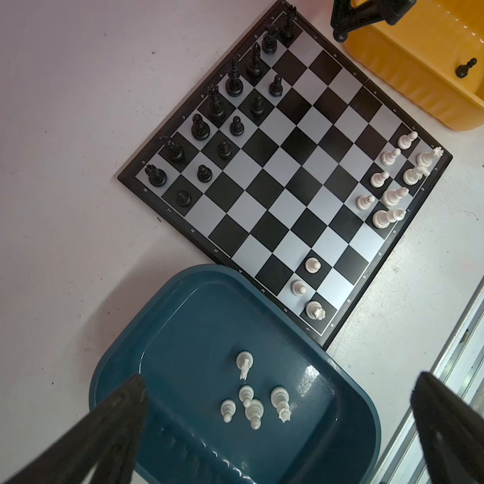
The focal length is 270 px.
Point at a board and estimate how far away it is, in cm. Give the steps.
Position in the image: (274, 212)
Edge pixels: (198, 87), (389, 253)
Size in pixels = sqrt((389 - 198)**2 + (253 - 87)**2) = 253 px
True size ~ 28.3 cm
Distance from the camera = focal length * true size / size in pixels = 270 * 28.3 / 253 = 30.2 cm
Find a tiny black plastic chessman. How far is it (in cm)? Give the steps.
Position in the image: (234, 86)
Edge pixels: (234, 59), (234, 96)
Size in pixels = 96 - 59 = 37 px
True size ~ 3.8 cm
Distance from the camera = focal length * true size / size in pixels = 270 * 3.8 / 37 = 27.7 cm
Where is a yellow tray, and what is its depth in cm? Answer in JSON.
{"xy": [414, 53], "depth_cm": 29.3}
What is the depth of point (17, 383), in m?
0.270
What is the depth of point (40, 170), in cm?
29.1
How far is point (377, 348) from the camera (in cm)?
32.5
